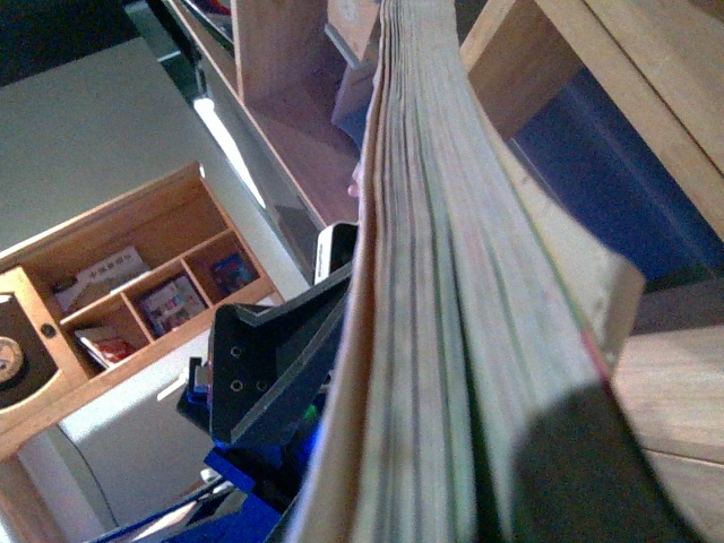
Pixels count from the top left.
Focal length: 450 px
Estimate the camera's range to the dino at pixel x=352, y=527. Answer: not in frame
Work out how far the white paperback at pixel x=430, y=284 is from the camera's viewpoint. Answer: 74 mm
